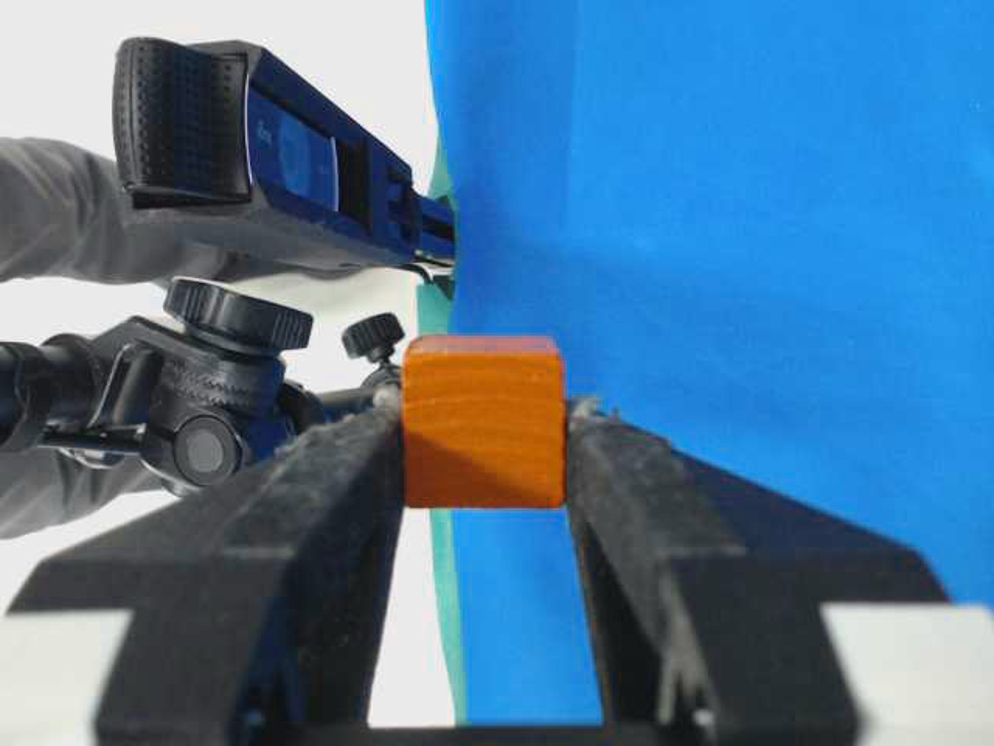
(1) For a 12 millimeters opening, is the block @ (485, 400) narrow enough? (yes/no)
Solution: no
